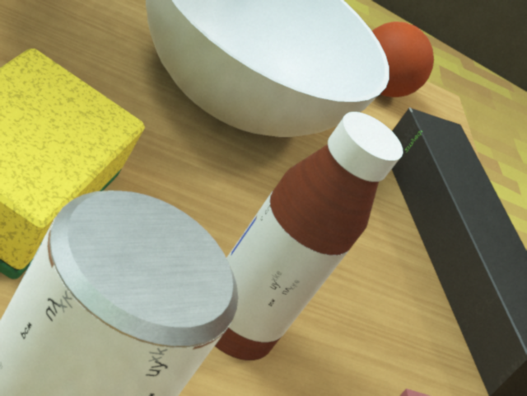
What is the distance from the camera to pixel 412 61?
0.746 metres

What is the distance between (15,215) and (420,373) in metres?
0.243

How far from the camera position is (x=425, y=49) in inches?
29.63

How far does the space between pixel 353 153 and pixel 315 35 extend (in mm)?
294

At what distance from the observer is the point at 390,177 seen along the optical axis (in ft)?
2.294

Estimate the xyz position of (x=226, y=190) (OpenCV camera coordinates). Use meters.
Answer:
(-0.022, -0.005, 0.593)

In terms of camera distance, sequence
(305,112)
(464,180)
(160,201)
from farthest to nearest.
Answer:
(464,180) → (305,112) → (160,201)

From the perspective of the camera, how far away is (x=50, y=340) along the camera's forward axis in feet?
1.038

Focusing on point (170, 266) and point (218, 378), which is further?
point (218, 378)

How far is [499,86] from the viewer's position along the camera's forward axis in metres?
3.089

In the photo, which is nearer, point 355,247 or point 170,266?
point 170,266

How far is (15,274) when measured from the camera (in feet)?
1.505

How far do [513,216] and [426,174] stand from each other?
1.920 meters

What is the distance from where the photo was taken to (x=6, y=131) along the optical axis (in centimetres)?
47.3

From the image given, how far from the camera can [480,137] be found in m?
2.759

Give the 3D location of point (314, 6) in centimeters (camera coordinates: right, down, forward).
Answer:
(3.5, -13.3, 71.1)

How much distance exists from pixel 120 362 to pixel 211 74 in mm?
297
